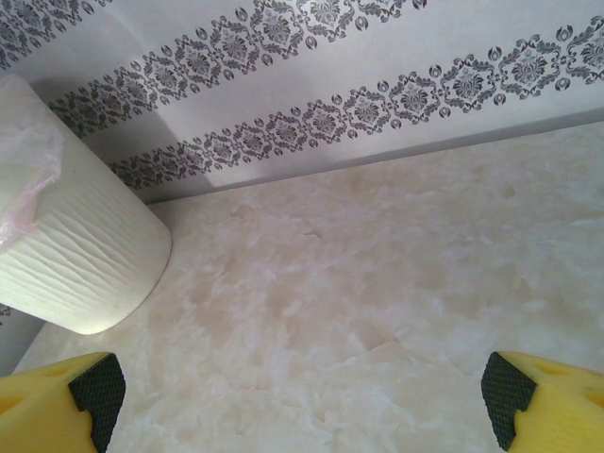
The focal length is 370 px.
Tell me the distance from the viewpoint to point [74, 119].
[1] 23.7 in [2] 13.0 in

1

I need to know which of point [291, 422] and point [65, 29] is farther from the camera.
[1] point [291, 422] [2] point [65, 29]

2

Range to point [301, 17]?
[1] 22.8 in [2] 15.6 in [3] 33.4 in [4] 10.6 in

2

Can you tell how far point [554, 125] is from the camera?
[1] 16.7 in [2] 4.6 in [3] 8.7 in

1

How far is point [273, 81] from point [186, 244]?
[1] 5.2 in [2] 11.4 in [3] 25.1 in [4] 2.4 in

2

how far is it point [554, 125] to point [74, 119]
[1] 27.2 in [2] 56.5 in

1

